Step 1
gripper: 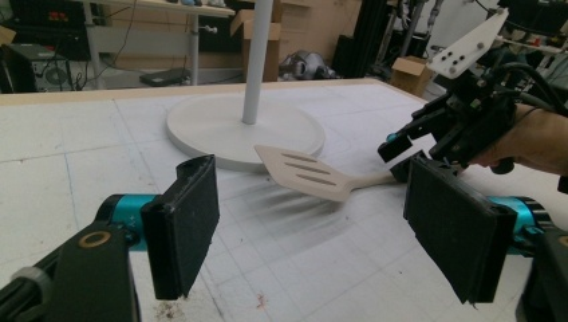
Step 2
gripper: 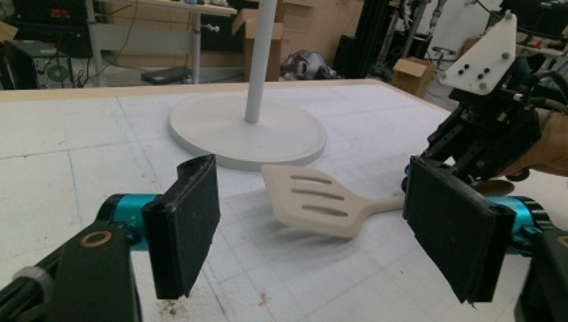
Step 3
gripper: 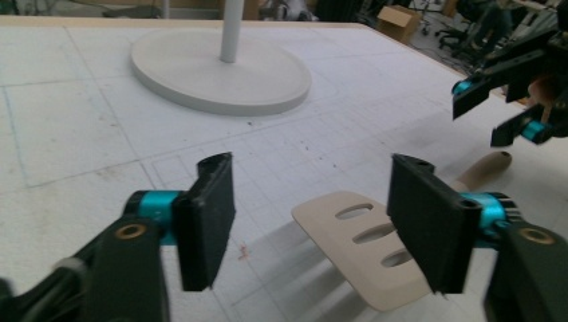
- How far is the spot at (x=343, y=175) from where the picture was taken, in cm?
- 25.4 cm
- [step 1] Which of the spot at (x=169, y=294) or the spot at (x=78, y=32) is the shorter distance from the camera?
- The spot at (x=169, y=294)
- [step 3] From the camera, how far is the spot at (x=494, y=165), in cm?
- 30.0 cm
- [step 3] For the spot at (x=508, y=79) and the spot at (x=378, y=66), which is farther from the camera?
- The spot at (x=378, y=66)
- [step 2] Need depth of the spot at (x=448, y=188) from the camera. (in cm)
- 8.1 cm
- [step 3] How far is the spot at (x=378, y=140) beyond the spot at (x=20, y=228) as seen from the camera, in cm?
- 15.5 cm
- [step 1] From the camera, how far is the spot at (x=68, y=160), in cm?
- 28.0 cm
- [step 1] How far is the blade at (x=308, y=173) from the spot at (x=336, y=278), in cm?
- 9.6 cm
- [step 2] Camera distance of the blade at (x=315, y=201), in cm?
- 25.8 cm
